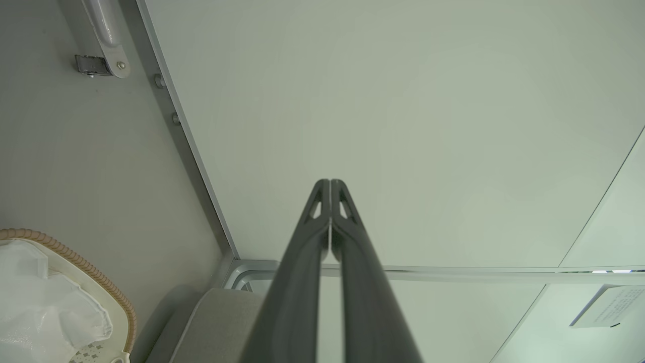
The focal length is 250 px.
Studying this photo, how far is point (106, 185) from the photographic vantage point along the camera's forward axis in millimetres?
494

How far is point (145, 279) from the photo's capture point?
0.583 meters

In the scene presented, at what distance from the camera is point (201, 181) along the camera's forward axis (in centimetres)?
81.7

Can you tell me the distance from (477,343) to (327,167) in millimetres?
1063

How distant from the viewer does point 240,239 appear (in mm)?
847

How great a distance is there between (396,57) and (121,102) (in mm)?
605

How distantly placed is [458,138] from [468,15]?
0.830 ft

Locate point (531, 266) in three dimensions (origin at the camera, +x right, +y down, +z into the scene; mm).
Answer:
(686, 307, 780)

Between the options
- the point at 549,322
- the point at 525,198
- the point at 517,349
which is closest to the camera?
the point at 525,198

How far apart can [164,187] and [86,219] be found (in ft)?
0.698

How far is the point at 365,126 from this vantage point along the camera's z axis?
1.938 ft

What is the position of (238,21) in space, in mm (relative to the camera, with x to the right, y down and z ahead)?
(-173, -312, 497)

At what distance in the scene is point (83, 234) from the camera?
0.442m

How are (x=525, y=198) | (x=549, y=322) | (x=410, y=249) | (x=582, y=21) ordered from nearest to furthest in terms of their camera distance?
(x=582, y=21) → (x=525, y=198) → (x=410, y=249) → (x=549, y=322)

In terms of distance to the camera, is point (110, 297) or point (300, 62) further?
point (300, 62)

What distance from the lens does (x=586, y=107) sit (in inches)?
19.73

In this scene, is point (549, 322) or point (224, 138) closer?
point (224, 138)

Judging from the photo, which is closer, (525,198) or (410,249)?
(525,198)

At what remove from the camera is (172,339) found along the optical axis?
0.587 meters

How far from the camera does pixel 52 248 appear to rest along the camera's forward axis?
279mm

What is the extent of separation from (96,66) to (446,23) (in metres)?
0.665

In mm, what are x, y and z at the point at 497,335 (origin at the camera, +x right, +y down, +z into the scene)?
(724, 676, 980)

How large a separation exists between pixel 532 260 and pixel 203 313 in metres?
0.999
